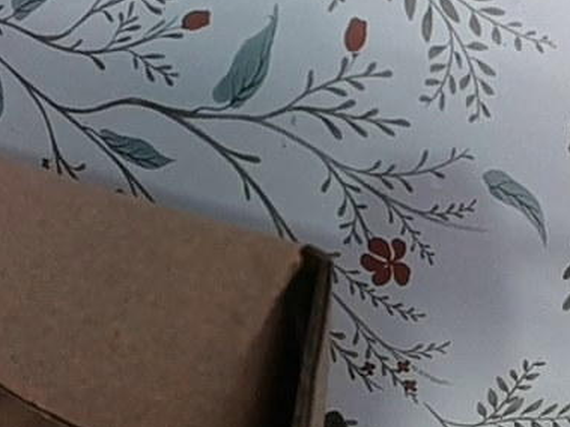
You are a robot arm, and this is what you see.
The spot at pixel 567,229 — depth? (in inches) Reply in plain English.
In camera coordinates, the spot at pixel 567,229 has a depth of 4.8 inches.

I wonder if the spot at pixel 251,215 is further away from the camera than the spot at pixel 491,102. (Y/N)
Y.

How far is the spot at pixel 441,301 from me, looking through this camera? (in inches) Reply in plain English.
The z-distance from the camera to the spot at pixel 441,301 is 5.3 inches.

